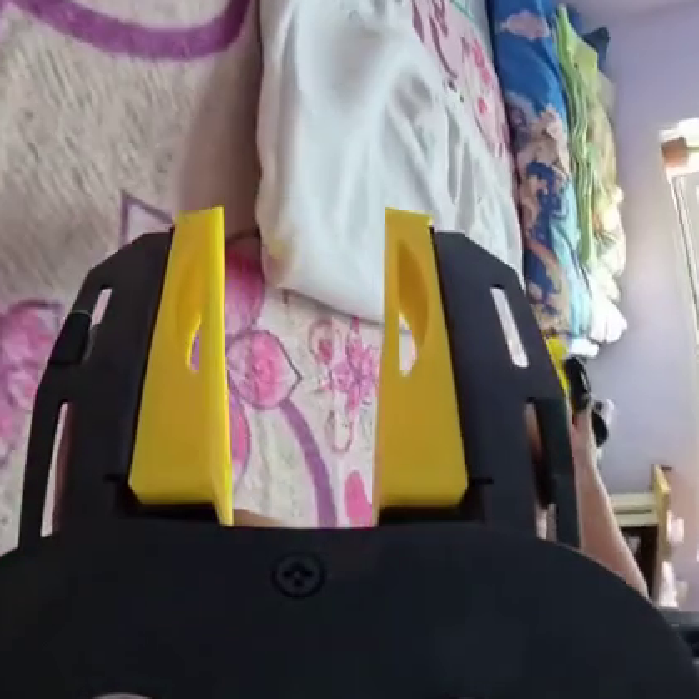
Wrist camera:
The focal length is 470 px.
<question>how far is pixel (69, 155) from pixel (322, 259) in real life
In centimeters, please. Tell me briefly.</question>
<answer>Straight-line distance, pixel (322, 259) to pixel (69, 155): 14.5 cm.</answer>
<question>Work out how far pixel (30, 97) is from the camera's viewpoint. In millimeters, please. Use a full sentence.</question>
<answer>Pixel (30, 97) appears at a camera distance of 122 mm.</answer>
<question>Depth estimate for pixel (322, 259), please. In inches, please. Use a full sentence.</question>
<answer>Measured from the camera, pixel (322, 259) is 10.0 in away.</answer>
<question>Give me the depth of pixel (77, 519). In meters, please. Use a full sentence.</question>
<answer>From where the picture was taken, pixel (77, 519) is about 0.063 m away.</answer>
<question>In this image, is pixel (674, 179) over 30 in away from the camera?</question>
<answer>Yes.</answer>
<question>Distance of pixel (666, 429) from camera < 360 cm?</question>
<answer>Yes.</answer>
